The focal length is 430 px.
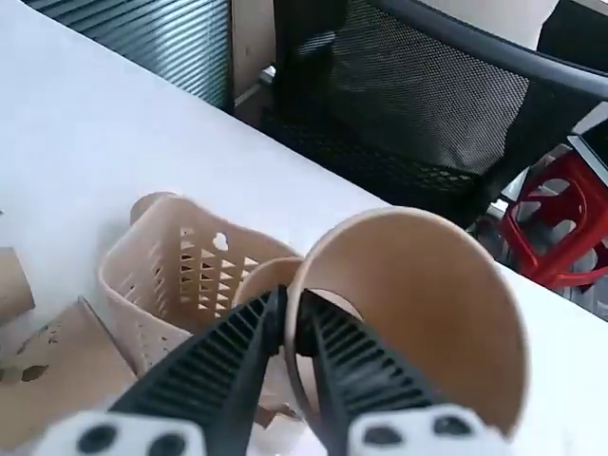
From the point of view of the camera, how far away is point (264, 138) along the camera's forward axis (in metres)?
0.504

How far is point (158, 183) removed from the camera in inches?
17.17

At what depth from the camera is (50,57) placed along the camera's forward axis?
50.6 cm

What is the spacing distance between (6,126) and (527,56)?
1.801 feet

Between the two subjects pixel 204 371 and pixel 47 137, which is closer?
pixel 204 371

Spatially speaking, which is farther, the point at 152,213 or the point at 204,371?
the point at 152,213

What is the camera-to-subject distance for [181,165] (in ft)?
1.493

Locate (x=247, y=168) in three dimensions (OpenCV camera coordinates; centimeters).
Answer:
(-7.4, -6.6, 47.3)

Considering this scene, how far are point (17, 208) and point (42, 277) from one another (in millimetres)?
77

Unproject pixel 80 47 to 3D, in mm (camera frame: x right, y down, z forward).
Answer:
(-287, -223, 527)

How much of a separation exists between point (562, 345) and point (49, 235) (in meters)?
0.506

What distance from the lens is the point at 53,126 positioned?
1.467ft

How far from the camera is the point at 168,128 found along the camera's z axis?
47.9 cm

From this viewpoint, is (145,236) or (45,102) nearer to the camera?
(145,236)

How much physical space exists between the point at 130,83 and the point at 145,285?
0.315 metres

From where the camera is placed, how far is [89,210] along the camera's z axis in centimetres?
40.3

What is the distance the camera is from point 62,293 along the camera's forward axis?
35.7 cm
